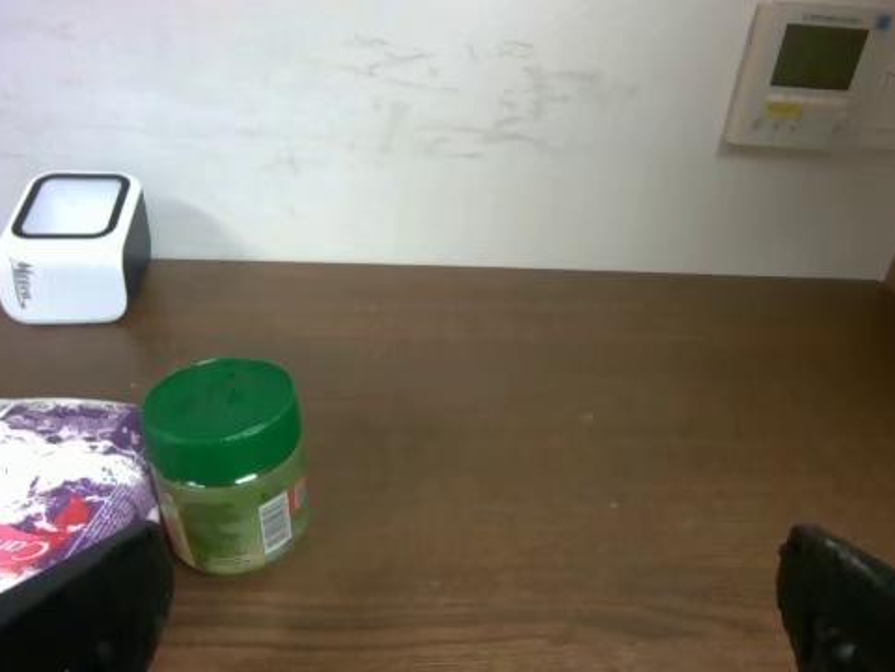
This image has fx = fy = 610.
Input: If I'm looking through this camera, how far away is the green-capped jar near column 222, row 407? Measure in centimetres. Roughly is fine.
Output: Around 27 centimetres.
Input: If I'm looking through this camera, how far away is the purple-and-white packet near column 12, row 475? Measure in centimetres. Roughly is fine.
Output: Around 25 centimetres.
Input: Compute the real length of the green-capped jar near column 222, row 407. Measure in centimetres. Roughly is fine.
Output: Approximately 10 centimetres.
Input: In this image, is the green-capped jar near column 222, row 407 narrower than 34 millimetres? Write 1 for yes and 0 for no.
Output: 0
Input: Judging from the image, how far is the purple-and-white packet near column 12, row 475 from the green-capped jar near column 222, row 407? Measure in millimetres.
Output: I'd say 88 millimetres.
